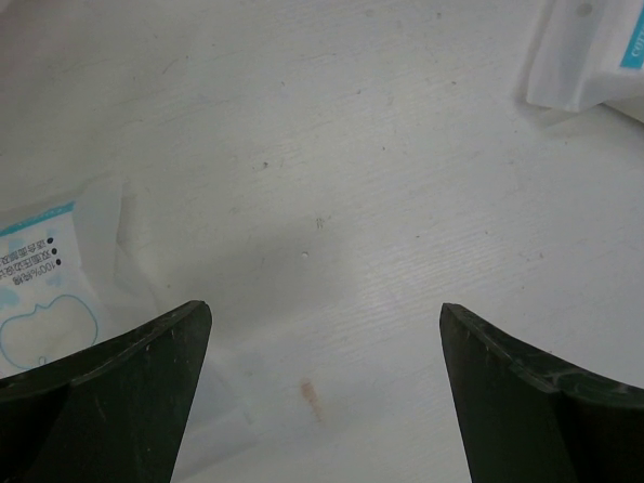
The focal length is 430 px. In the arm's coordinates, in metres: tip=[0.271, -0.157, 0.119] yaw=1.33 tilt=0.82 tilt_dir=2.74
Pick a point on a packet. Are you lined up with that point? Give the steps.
Packet: at (619, 53)
Where the gripper would land if lowered vertically: (301, 278)
Offset right in the image ≈ 0.170 m
Offset up in the image ≈ 0.125 m
Image right, in the arm's axes = (cos(yaw), sin(yaw)) = (cos(1.33), sin(1.33)) = (0.238, 0.971)
Image up, in the arm's axes = (-sin(yaw), cos(yaw)) = (-0.971, 0.238)
Move = offset right × image right + offset up × image up = 0.170 × (0.238, 0.971) + 0.125 × (-0.971, 0.238) = (-0.081, 0.195) m
New position = tip + move = (0.271, -0.157) + (-0.081, 0.195) = (0.190, 0.038) m
Distance to move = √((-0.081)² + 0.195²) = 0.211 m
Lined up (within 0.02 m)? 0.211 ≥ 0.02, so no
